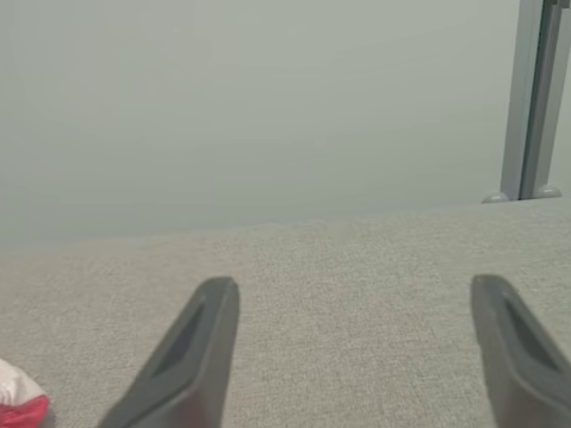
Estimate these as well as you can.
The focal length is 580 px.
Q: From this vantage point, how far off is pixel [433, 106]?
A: 69.7 cm
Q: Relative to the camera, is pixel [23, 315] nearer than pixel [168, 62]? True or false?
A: true
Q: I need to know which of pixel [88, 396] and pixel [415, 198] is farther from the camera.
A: pixel [415, 198]
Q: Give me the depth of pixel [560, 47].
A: 67.6 cm
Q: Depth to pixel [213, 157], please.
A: 70.7 cm
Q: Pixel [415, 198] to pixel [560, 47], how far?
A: 25.2 cm
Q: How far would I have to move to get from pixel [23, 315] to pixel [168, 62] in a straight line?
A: 37.8 cm
